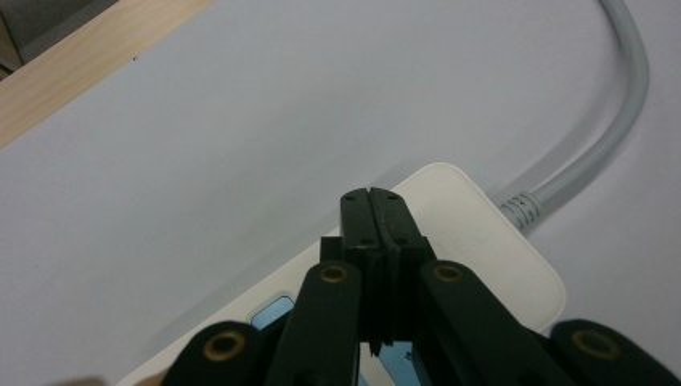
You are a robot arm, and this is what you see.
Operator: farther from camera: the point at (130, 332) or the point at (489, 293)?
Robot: the point at (130, 332)
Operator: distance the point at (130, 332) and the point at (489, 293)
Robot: 0.174 m
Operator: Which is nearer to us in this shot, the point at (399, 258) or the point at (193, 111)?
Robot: the point at (399, 258)
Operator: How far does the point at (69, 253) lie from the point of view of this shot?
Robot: 0.191 m
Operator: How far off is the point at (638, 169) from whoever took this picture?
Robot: 0.155 m
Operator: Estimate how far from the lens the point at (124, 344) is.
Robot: 0.167 m
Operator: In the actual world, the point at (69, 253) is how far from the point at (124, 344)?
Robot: 0.065 m
